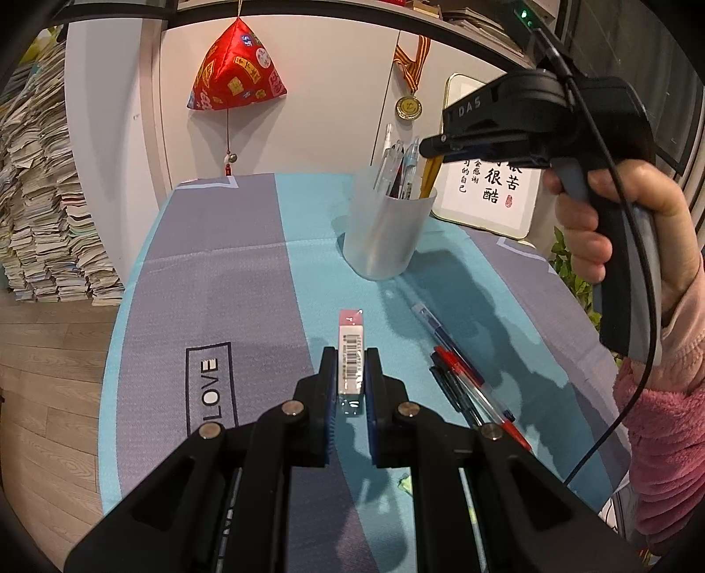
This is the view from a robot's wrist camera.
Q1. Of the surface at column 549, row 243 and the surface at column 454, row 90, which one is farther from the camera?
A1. the surface at column 549, row 243

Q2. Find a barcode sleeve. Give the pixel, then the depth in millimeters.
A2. column 350, row 353, 119 mm

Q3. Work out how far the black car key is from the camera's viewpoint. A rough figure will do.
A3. not in the image

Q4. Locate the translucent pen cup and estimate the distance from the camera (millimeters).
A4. column 388, row 234, 230 mm

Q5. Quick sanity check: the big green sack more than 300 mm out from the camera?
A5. no big green sack visible

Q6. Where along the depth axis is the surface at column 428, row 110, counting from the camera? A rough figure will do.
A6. 553 mm

